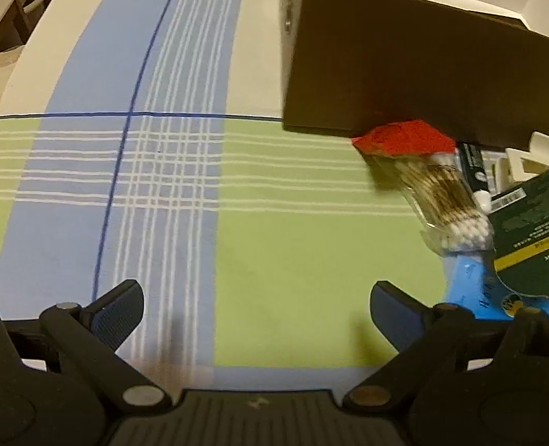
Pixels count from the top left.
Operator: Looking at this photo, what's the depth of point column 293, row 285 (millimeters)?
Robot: around 225 millimeters
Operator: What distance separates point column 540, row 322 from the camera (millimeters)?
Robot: around 80 millimeters
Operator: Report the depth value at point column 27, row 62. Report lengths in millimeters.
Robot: around 280 millimeters
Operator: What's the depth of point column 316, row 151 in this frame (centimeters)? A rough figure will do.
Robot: around 27 centimeters
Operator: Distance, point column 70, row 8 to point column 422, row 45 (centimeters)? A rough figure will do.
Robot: around 34 centimeters
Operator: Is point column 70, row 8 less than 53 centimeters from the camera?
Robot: yes
